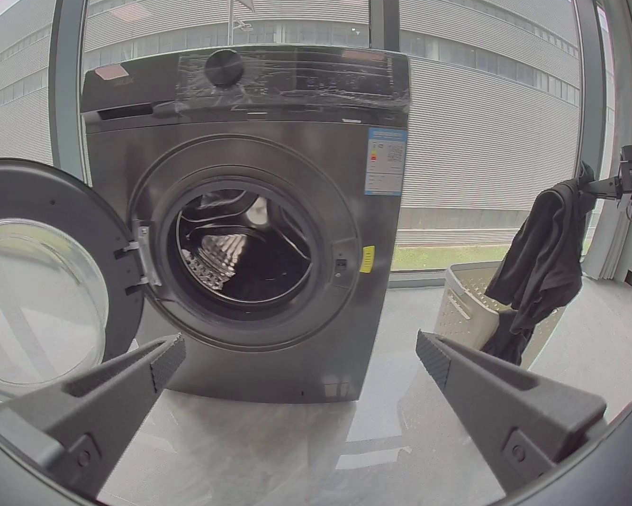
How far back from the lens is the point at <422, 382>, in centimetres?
73.7

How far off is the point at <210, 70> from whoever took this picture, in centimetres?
28.6

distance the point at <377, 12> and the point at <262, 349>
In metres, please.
1.179

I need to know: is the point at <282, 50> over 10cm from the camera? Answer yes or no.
Yes.

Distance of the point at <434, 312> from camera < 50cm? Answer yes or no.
No.

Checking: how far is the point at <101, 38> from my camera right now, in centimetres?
62.5

